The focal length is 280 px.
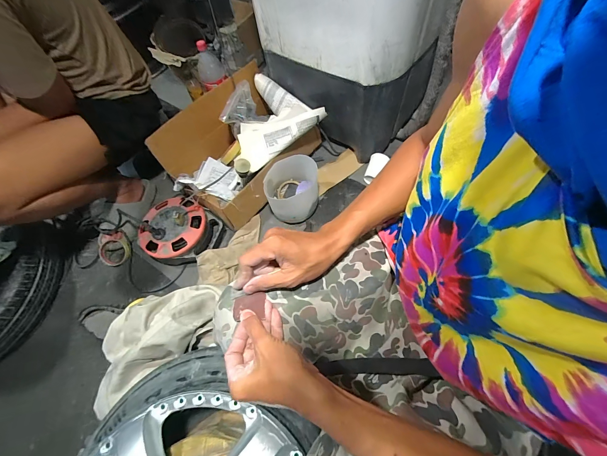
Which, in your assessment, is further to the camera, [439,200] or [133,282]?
[133,282]

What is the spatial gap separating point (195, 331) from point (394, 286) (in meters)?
0.47

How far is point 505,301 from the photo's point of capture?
211mm

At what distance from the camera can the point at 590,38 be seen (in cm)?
12.6

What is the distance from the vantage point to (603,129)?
0.13 metres

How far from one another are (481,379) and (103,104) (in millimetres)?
936

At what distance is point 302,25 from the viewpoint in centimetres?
67.6

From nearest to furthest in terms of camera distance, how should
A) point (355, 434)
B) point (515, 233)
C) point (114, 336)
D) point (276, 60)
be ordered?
1. point (515, 233)
2. point (355, 434)
3. point (114, 336)
4. point (276, 60)

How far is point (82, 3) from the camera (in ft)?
2.02

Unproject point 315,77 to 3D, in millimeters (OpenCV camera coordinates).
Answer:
(36, -449, 829)

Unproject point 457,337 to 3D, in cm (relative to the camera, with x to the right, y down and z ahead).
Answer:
(15.8, 11.3, 28.7)

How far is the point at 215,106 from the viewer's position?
884 mm

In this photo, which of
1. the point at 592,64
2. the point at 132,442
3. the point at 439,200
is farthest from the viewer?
the point at 132,442

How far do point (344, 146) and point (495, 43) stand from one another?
882 millimetres

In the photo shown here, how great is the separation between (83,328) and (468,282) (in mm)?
993

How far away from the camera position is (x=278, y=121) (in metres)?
0.91

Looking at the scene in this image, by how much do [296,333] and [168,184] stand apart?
925 millimetres

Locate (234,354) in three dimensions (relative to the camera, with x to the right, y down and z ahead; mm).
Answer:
(-84, 154, 338)

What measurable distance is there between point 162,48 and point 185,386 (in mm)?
1308

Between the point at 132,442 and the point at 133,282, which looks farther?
the point at 133,282

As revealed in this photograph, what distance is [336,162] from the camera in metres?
1.02

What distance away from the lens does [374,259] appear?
0.43m

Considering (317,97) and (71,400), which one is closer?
(71,400)
